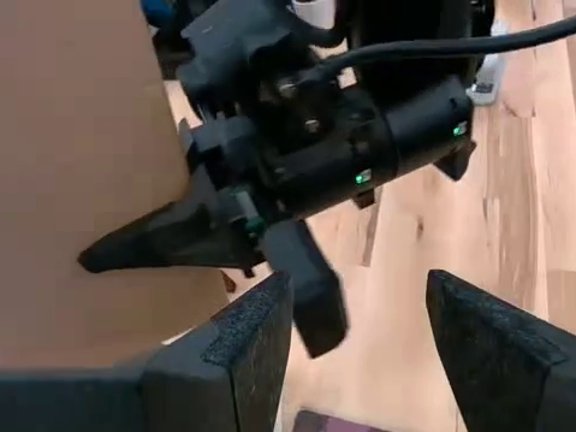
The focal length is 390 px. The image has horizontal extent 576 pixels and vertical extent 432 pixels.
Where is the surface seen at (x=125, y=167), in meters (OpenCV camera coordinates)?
(-0.069, -0.020, 0.173)

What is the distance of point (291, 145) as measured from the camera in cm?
17.5

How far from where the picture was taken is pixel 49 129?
0.154m

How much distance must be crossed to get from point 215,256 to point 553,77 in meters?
0.525

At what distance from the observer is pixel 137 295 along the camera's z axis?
0.693ft

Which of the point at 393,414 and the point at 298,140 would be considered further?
the point at 393,414

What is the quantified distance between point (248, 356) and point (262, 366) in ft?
0.036

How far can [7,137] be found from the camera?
0.151 m

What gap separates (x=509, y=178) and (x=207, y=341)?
45.5 centimetres

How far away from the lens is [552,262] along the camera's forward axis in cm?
36.7

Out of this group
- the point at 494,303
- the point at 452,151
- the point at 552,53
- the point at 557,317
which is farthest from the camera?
the point at 552,53

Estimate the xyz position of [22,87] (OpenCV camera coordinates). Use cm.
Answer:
(-9.1, -4.4, 14.3)

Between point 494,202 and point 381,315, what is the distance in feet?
0.598

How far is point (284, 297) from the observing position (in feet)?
0.297

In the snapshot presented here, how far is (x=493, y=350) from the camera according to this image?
0.069 meters

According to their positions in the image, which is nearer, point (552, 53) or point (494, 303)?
point (494, 303)

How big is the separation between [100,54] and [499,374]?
0.157 metres

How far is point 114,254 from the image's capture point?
0.188 m

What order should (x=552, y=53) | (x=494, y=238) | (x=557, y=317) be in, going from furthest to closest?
(x=552, y=53), (x=494, y=238), (x=557, y=317)

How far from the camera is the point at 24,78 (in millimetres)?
142

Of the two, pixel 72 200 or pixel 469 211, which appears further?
pixel 469 211

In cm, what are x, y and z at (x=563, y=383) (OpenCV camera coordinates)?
(3.9, 2.4, 5.1)

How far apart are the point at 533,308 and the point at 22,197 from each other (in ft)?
1.317
